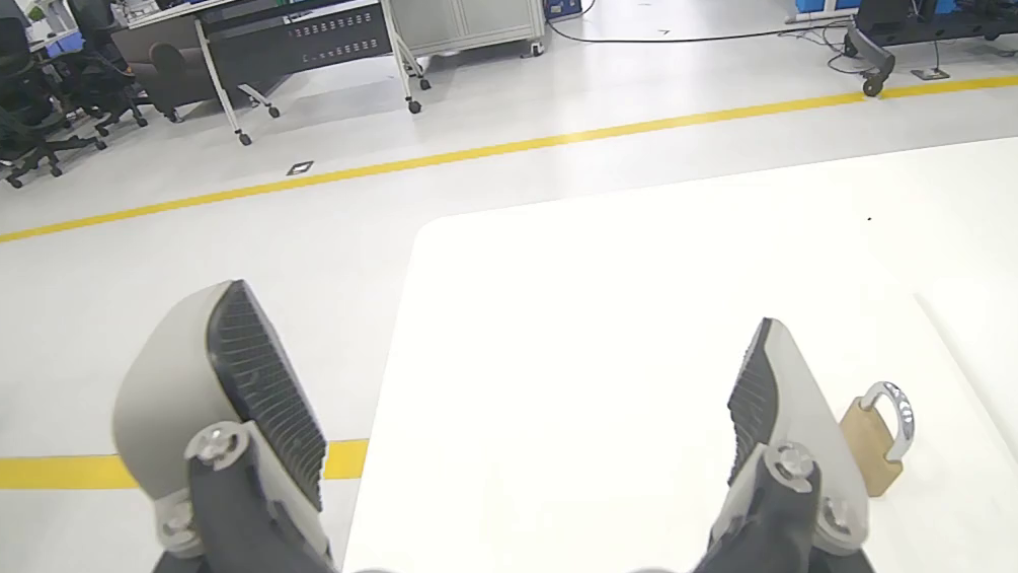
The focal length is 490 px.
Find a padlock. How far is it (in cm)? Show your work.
Pixel: (879, 450)
Opposite edges: (866, 394), (900, 474)
Apparent size = sqrt((900 - 866)^2 + (474 - 394)^2) = 87 px
Actual size: about 4.6 cm
Distance = focal length * actual size / apparent size = 490 * 4.6 / 87 = 25.9 cm
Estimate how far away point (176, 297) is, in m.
1.81
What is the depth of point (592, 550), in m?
0.27
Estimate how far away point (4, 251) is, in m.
2.40
